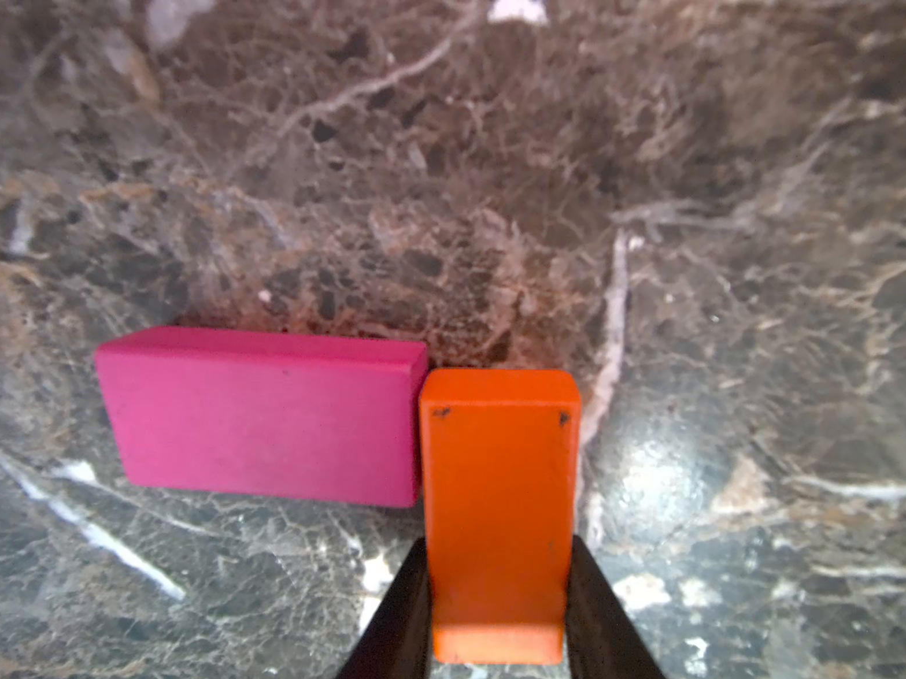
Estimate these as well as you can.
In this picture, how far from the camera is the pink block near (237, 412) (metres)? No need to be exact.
Around 0.07 m.
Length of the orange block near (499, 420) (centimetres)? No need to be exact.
Around 6 cm, longest side.
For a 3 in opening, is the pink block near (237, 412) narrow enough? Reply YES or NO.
YES
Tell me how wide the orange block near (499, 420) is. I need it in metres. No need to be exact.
0.03 m or so.
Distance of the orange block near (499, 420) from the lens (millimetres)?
Looks like 70 mm.
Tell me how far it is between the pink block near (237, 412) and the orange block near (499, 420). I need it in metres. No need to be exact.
I'd say 0.05 m.
